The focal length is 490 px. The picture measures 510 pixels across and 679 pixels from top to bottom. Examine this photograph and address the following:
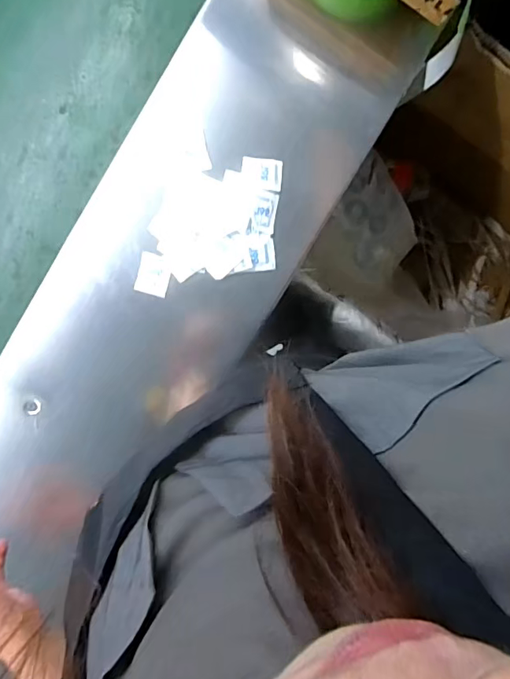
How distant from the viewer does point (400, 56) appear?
0.571 metres

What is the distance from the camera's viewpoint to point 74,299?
55.6 cm

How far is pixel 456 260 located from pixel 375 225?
493mm

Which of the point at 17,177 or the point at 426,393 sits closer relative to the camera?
the point at 426,393

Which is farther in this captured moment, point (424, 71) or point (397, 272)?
point (397, 272)

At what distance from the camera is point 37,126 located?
548mm

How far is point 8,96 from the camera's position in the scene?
1.790ft

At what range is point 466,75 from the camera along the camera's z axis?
1.092 meters

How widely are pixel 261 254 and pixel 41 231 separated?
0.256m

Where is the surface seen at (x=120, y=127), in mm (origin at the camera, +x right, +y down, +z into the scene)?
(-153, -243, 563)

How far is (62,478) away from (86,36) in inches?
20.03

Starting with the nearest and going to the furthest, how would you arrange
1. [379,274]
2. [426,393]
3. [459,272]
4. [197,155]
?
[426,393] < [197,155] < [379,274] < [459,272]

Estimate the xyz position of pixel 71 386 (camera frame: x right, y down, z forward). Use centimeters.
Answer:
(-21.4, 5.5, 57.4)

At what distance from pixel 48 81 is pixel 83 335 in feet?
0.935

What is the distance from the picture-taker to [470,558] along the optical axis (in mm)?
173

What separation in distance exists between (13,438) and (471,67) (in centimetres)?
115.3

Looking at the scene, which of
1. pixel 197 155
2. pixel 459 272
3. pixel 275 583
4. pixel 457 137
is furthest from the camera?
pixel 459 272

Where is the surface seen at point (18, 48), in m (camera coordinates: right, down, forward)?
(-0.261, -0.321, 0.543)

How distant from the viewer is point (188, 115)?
1.755ft

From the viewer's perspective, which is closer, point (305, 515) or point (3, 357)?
point (305, 515)

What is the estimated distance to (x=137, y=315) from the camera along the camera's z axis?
57.2 centimetres

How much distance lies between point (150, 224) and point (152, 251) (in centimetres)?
2.9

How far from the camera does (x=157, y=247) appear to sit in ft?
1.813
